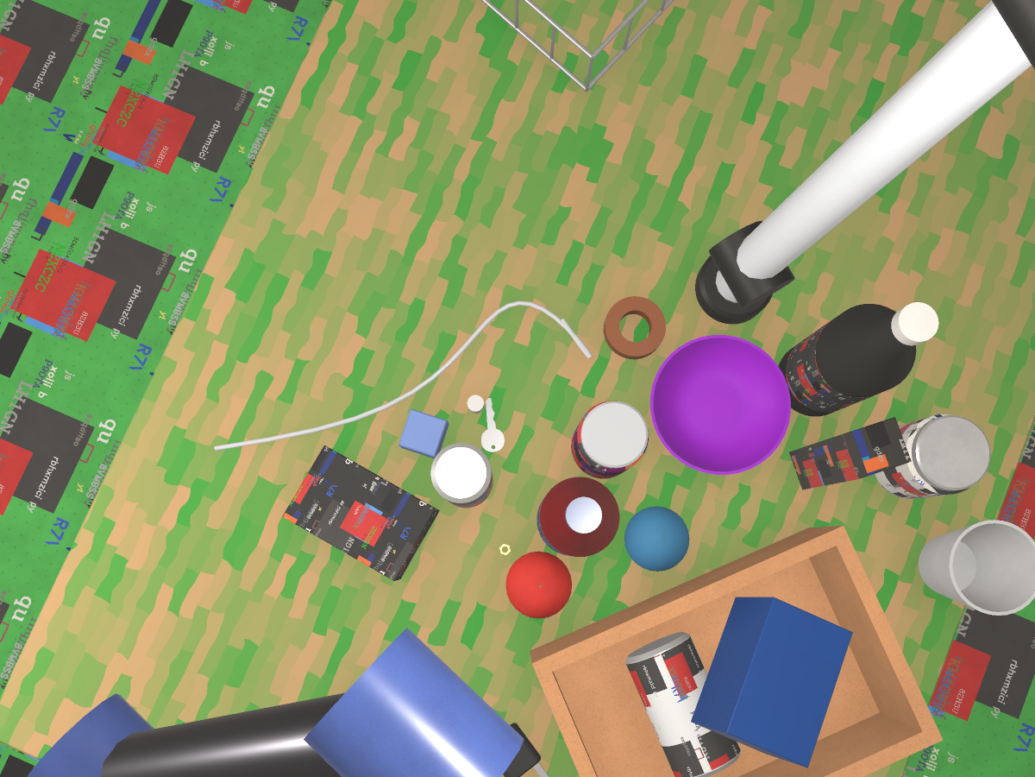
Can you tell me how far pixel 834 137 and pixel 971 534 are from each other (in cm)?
42.1

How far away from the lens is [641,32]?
1210mm

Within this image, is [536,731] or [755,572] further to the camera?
[536,731]

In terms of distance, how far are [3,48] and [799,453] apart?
1.52m

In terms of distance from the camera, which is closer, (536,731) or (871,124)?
(871,124)

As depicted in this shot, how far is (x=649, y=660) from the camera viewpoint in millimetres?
1066

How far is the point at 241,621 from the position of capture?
3.718ft

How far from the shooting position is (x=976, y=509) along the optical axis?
1.15 meters

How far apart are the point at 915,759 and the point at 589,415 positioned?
3.580 ft

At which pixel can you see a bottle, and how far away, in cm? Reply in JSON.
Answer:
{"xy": [856, 356], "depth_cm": 95.4}

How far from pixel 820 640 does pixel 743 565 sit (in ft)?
0.32

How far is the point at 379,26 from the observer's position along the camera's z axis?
1.22 metres

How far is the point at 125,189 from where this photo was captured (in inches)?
75.11

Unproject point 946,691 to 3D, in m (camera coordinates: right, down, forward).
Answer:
(0.666, 0.470, 1.809)

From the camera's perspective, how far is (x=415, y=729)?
1.827 feet

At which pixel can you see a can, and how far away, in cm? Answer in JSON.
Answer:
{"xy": [462, 475], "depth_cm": 102.0}

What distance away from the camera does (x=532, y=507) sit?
1.15 meters

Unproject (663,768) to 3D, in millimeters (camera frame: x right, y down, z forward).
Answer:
(140, 363, 1114)

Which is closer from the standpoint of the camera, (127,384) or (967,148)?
(967,148)
